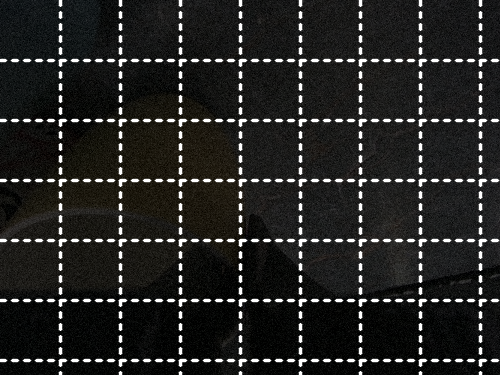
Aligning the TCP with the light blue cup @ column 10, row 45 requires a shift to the left.
